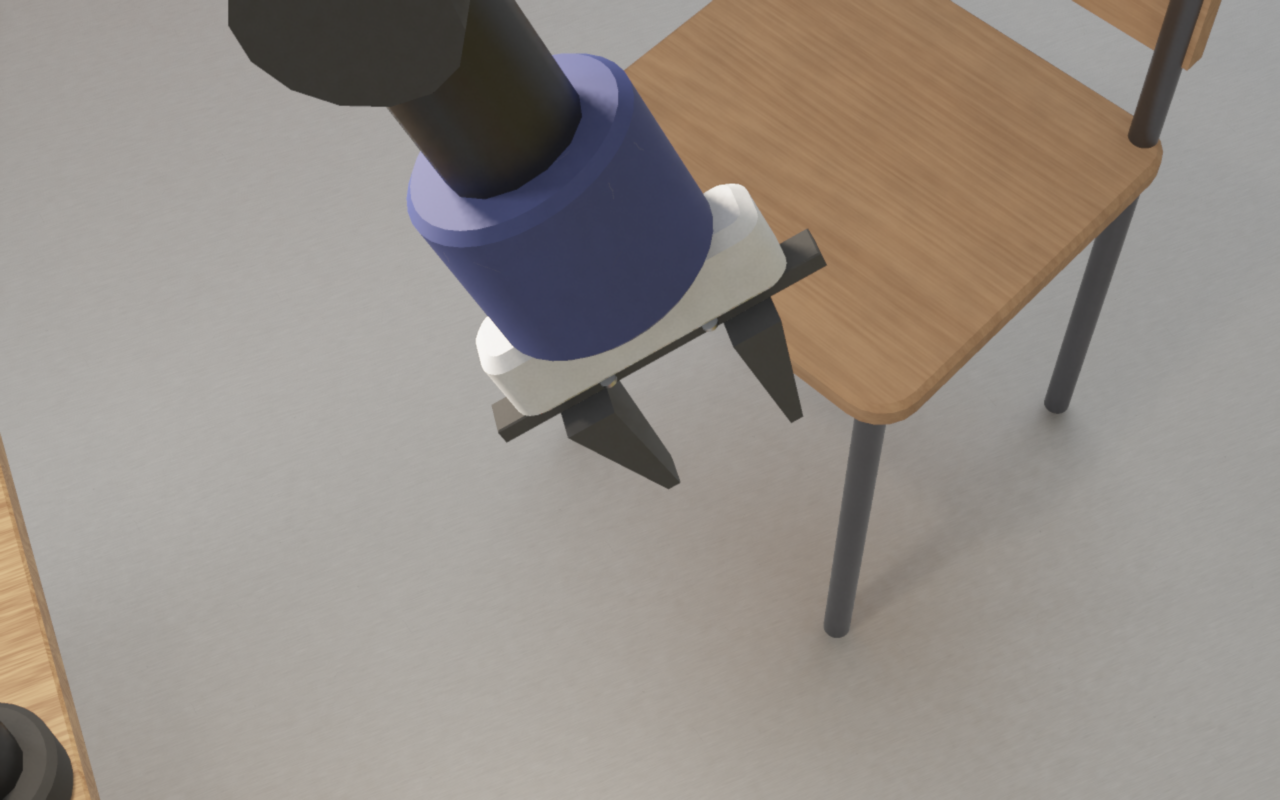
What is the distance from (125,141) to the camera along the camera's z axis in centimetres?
228.0

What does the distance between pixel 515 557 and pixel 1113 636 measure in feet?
2.094

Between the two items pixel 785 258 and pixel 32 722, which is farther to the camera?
pixel 32 722

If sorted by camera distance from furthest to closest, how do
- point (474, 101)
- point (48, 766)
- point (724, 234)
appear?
point (48, 766) > point (724, 234) > point (474, 101)

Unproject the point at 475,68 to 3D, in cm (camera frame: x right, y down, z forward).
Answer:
(-4.0, -8.0, 43.5)

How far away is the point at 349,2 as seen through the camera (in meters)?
0.405

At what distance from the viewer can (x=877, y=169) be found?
5.379 feet

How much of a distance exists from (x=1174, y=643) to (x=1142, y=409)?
28.7cm

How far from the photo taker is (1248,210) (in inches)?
85.90

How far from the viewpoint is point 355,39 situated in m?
0.415

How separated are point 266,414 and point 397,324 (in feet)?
0.613

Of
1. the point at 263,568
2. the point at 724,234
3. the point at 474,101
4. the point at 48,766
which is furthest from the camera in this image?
the point at 263,568

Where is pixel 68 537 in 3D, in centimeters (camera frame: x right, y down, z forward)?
(-62.7, 15.1, 197.9)

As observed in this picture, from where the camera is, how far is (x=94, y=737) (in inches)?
72.98

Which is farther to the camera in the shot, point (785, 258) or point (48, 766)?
point (48, 766)

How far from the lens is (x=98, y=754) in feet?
6.049

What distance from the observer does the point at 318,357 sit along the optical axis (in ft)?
6.883

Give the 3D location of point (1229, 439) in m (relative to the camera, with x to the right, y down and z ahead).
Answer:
(0.657, 0.044, 2.012)

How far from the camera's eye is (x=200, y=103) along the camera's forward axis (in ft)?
7.582

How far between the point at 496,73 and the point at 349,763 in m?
1.487

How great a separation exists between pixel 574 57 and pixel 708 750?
1.422m

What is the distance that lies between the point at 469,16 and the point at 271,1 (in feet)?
0.158
